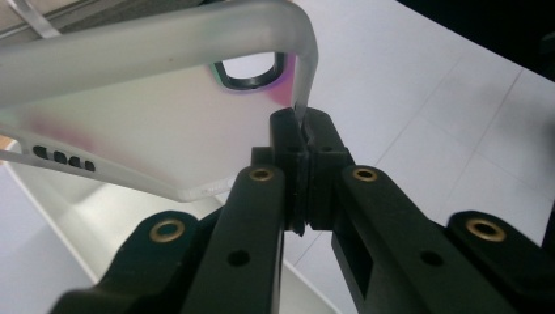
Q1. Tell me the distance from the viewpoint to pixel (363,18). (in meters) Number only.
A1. 0.521

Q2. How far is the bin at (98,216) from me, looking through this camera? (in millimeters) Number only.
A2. 282

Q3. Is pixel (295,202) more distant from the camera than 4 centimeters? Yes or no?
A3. Yes.

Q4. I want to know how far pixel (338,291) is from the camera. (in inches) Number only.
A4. 10.9

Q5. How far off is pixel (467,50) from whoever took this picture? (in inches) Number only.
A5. 20.1

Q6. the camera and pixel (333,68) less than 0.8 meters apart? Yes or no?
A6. Yes.

